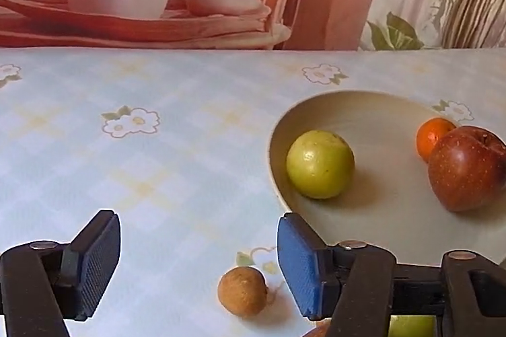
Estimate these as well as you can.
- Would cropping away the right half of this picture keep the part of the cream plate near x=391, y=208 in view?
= no
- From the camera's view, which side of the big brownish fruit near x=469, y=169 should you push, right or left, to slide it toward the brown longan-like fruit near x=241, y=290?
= right
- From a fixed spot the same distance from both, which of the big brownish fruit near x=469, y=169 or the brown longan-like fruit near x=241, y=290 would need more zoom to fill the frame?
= the brown longan-like fruit
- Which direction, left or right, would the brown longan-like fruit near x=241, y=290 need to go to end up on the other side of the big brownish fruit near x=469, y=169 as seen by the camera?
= right
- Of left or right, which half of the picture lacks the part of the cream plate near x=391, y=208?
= left
